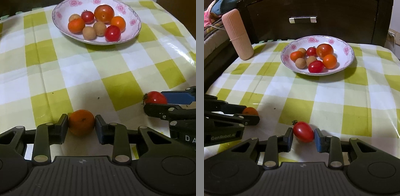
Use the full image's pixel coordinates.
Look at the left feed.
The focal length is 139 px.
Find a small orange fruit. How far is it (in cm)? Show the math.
Pixel: (81, 124)
Edge pixels: (81, 109), (82, 136)
Size in the image = sqrt((82 - 81)^2 + (136 - 109)^2) = 27 px
Real size ≈ 3.1 cm
Distance from the camera = focal length * real size / size in the image = 139 * 3.1 / 27 = 16.0 cm
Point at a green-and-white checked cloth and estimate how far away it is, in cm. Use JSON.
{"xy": [64, 71], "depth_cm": 22.2}
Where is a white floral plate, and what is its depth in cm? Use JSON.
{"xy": [135, 22], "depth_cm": 25.6}
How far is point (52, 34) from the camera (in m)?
0.266
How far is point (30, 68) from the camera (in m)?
0.221
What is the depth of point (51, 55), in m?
0.237
